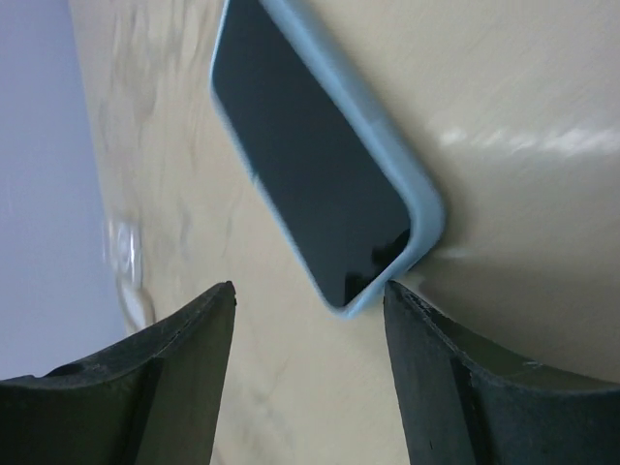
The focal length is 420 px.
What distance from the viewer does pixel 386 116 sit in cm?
14.7

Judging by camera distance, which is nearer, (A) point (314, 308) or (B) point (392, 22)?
(B) point (392, 22)

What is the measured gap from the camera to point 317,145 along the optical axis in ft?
0.538

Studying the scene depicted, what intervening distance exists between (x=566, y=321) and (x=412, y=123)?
0.075 metres

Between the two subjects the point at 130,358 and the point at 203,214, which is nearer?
the point at 130,358

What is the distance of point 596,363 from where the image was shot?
0.107 meters

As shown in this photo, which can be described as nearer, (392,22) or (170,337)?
(170,337)

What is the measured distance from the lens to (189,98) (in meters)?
0.285

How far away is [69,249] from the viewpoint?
67.0 cm

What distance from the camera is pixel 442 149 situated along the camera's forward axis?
132 millimetres

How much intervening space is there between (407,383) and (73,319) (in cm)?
73.7

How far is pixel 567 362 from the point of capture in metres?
0.113

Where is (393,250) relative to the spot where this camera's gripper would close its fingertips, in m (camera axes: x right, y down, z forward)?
(0.030, -0.022, -0.008)

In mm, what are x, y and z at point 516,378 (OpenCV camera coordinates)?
(33, 23, 67)

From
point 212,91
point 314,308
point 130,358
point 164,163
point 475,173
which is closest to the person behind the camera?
point 130,358

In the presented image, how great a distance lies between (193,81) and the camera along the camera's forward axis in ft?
0.898

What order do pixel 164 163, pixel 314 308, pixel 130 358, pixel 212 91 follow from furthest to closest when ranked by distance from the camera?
pixel 164 163
pixel 212 91
pixel 314 308
pixel 130 358

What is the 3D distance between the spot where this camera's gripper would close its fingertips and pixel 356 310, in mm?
27

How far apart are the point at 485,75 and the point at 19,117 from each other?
2.188 feet

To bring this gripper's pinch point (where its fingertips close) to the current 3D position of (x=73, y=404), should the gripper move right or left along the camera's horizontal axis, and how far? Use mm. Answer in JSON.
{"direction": "left", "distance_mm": 26}

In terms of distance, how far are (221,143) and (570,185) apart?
0.199 meters

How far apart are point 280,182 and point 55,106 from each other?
57.0 cm

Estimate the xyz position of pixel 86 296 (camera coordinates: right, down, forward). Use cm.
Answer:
(-37.8, 10.9, 70.6)

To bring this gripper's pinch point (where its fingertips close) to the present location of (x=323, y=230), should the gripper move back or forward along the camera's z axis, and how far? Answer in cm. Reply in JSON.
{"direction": "forward", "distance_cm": 2.4}

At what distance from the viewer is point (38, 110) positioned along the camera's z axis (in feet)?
1.962

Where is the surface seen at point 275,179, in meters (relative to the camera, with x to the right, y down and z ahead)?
(-0.016, -0.024, 0.195)

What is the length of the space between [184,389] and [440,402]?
0.054 m
